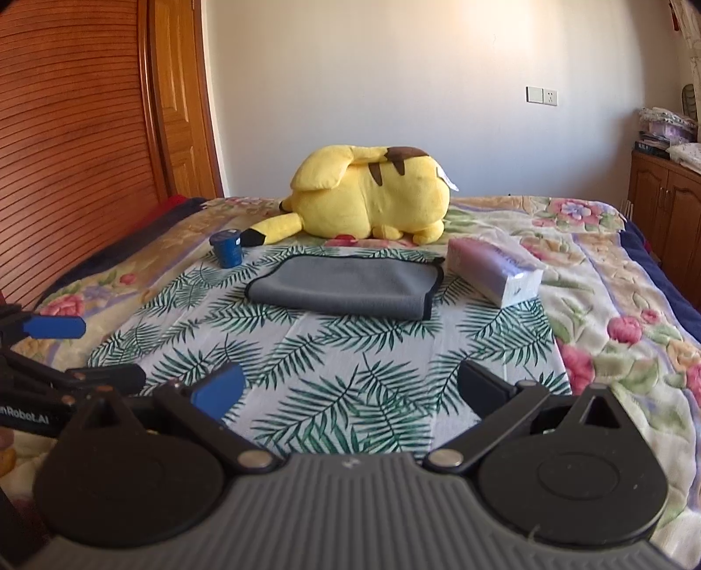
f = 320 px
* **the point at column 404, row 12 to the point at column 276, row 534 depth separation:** 113.6 cm.
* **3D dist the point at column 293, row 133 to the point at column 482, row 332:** 164.9 cm.
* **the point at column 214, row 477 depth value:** 4.8 cm.
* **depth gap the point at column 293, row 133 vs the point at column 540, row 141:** 35.0 cm.
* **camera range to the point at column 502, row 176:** 147.8 cm.
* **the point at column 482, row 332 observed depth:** 39.7 cm.
